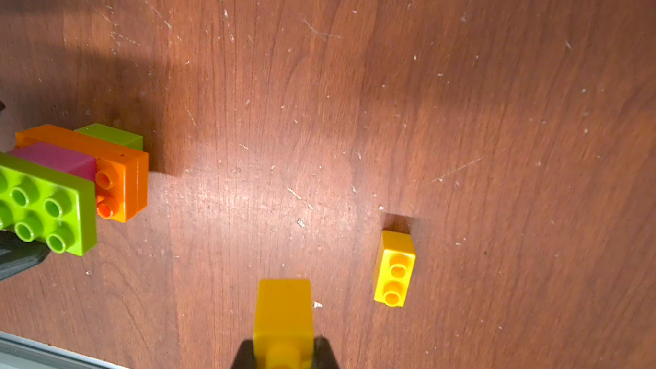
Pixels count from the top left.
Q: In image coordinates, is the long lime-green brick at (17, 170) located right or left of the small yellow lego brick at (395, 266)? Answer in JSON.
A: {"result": "left"}
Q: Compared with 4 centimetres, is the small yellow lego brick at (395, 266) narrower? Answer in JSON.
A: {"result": true}
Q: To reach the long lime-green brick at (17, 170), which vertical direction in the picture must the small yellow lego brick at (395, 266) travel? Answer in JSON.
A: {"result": "up"}
